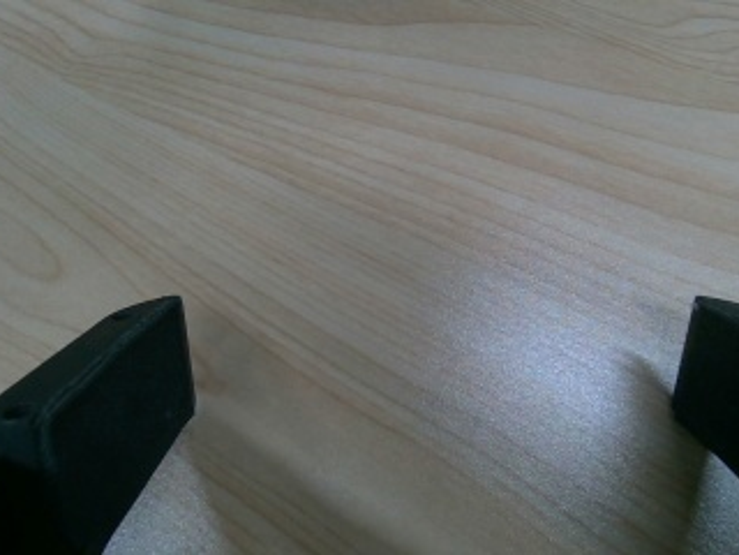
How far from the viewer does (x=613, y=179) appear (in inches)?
4.68

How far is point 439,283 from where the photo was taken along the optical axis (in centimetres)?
11.1

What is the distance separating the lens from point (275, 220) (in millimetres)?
122

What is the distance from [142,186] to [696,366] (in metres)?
0.128

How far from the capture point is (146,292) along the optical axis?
11.5cm

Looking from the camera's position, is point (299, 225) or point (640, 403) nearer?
point (640, 403)

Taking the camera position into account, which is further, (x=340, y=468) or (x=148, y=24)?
(x=148, y=24)

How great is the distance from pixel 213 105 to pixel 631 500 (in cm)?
13.8

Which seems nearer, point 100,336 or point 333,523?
point 100,336

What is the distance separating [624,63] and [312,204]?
95 mm

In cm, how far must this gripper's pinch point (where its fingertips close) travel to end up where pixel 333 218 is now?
3.1

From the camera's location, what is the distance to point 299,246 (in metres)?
0.118

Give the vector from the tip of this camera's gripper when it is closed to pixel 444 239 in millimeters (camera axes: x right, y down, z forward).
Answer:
(5, -15, 3)

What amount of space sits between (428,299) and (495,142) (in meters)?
0.047

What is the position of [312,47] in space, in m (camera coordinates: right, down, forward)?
(-0.017, -0.069, 0.150)

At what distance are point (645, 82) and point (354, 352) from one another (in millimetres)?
107

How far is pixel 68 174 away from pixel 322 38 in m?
0.081

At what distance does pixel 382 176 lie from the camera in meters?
0.125

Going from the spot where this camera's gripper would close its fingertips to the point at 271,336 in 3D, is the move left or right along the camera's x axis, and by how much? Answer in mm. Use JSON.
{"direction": "left", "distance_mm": 33}

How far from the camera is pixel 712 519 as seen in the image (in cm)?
8.5

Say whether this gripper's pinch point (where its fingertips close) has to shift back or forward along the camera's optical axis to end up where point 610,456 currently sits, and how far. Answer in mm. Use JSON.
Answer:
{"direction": "back", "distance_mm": 21}

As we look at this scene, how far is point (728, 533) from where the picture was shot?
0.084 metres

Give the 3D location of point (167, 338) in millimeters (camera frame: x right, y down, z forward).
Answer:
(-31, 9, 78)

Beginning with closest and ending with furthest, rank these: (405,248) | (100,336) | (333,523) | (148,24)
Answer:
(100,336) → (333,523) → (405,248) → (148,24)

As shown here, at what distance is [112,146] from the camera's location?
0.452 feet

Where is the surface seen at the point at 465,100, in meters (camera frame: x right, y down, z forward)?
(0.026, -0.048, 0.135)

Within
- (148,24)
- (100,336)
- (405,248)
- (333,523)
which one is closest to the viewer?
(100,336)
